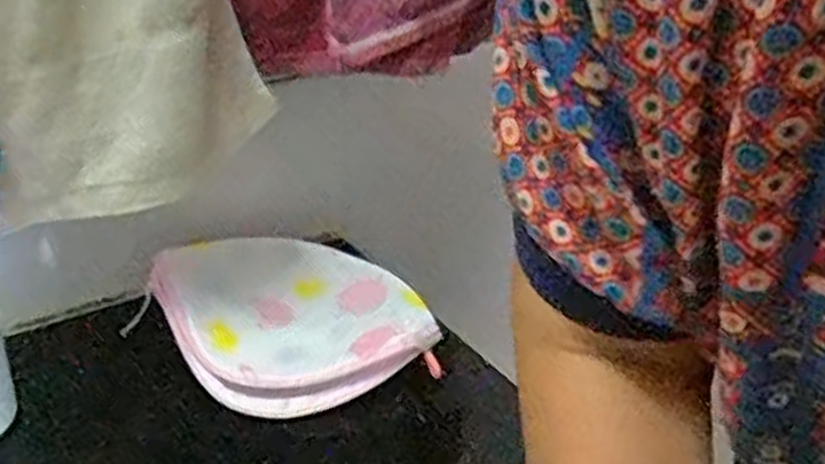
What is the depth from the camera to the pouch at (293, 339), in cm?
60.7
